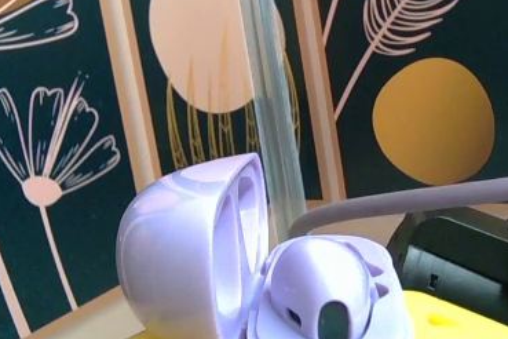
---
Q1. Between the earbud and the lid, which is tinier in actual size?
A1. earbud

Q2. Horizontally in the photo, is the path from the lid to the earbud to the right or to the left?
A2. right

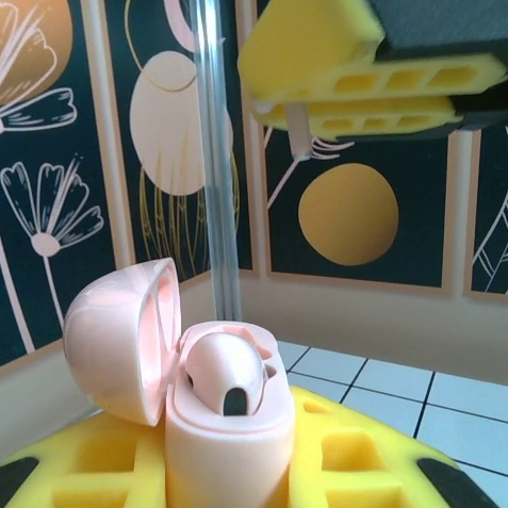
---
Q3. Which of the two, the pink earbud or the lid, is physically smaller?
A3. pink earbud

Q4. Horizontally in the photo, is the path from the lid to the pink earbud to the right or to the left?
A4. right

